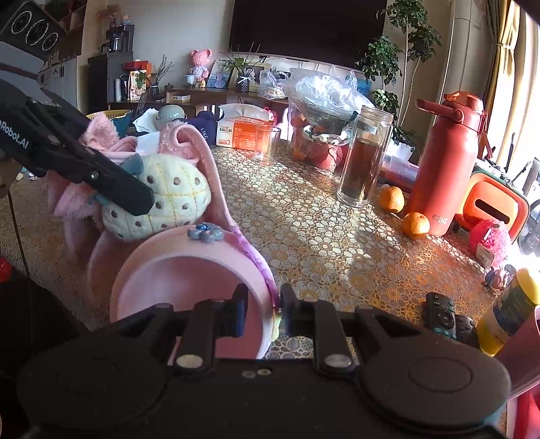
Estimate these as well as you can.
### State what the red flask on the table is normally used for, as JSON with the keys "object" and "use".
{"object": "red flask", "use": "holding drinks and keeping them hot or cold"}

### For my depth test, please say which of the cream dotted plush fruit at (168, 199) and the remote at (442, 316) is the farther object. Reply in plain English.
I think the remote.

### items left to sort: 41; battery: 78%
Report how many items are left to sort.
There are 41 items left to sort.

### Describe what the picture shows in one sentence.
A black robotic gripper is close to a pink rounded object and a plush toy on a speckled table cluttered with a red flask, oranges, a glass container and other household items, with houseplants and a large dark screen in the background.

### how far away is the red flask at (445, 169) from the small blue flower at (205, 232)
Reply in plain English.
roughly 404 mm

